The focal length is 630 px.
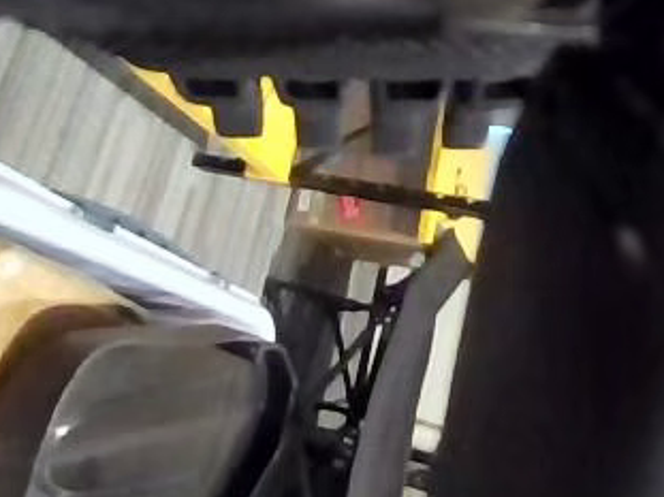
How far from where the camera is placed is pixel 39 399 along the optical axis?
0.972 feet

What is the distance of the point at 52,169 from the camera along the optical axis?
105.4cm

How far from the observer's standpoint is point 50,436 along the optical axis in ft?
0.963

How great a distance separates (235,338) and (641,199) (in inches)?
17.00

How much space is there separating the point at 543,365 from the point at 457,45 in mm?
30

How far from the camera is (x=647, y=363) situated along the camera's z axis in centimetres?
4.4

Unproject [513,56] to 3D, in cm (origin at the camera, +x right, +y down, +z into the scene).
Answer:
(1.8, -1.9, 6.1)

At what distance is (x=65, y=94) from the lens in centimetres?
104.6

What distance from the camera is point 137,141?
123.7cm

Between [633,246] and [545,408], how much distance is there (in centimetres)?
1.5

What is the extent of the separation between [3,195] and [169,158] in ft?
3.433

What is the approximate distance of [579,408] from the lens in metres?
0.048

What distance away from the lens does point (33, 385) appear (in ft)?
0.980

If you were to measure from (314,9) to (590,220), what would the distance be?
0.089 ft

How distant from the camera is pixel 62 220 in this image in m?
0.360

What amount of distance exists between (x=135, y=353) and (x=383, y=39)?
33.0 centimetres

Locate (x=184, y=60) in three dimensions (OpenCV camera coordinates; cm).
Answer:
(-1.6, -2.1, 7.0)

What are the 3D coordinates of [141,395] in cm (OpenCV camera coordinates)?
(-10.5, 8.3, 37.7)
